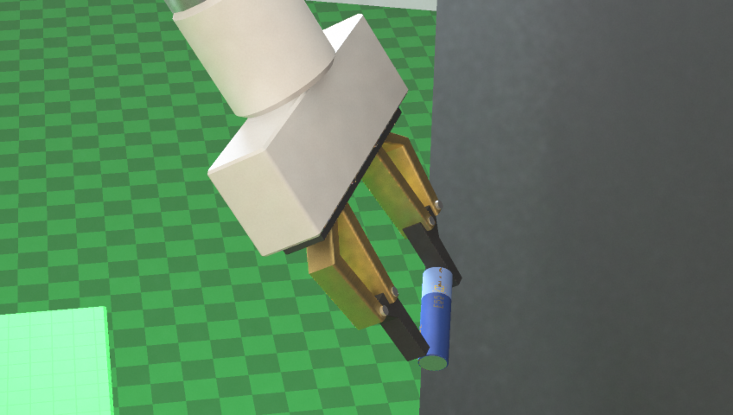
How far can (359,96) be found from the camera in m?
0.757

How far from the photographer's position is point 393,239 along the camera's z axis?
266.9 centimetres

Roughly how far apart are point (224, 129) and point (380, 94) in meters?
2.216

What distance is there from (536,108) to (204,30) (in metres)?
0.191

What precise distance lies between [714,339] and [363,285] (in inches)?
7.03

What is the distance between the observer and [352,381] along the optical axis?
2.346 metres

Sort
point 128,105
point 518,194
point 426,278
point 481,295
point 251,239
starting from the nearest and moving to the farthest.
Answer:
point 251,239 → point 426,278 → point 518,194 → point 481,295 → point 128,105

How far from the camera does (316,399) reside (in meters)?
2.311

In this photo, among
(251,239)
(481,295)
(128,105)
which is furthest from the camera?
(128,105)

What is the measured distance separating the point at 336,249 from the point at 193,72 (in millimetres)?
2485

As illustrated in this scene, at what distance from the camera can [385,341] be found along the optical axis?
242.9 cm

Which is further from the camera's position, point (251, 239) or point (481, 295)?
point (481, 295)

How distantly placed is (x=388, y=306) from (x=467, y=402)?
1.009 feet

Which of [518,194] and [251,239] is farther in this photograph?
[518,194]

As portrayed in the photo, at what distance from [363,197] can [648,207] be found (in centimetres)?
212.1

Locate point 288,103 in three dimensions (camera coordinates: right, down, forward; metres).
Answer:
(-0.034, -0.045, 0.717)

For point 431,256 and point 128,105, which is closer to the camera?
point 431,256

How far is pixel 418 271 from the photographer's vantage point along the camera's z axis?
2589mm

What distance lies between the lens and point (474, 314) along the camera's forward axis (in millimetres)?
994

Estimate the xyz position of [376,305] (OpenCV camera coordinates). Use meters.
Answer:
(0.004, 0.043, 0.728)

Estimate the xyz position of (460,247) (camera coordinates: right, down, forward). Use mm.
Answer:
(58, 25, 1019)

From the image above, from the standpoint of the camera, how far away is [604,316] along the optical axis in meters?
0.731

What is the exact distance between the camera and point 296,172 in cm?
69.3
